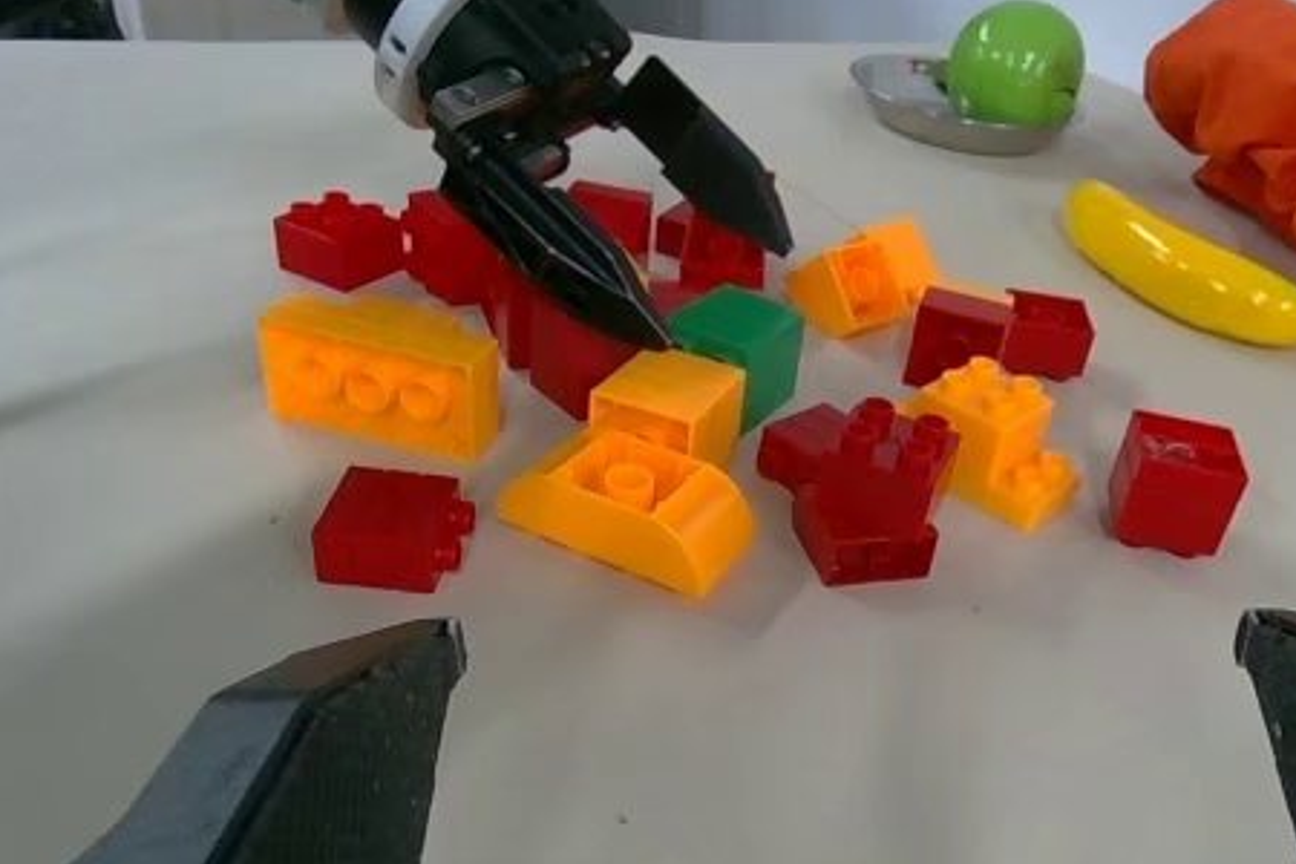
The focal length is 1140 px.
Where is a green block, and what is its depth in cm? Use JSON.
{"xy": [735, 326], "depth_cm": 34.2}
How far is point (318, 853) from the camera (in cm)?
7.2
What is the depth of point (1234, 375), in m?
0.45
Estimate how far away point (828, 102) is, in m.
0.69
